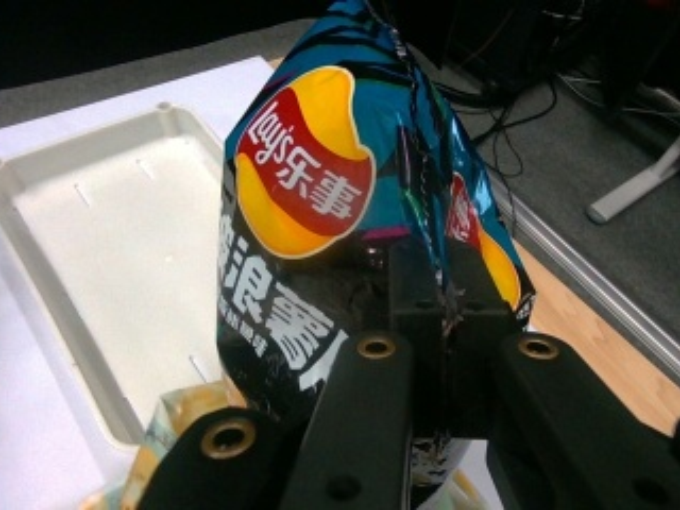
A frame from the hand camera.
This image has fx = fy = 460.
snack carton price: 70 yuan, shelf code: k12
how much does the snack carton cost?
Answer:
the snack carton costs 70 yuan.
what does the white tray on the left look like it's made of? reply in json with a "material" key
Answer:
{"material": "plastic"}
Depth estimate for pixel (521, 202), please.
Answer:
Approximately 132.3 cm
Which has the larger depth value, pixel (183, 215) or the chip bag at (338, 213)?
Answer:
Pixel (183, 215)
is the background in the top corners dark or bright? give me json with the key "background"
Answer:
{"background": "dark"}
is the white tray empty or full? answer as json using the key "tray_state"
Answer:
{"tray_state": "empty"}
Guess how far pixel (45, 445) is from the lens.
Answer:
Approximately 35.2 cm
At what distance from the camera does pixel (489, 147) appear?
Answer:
Approximately 151.4 cm
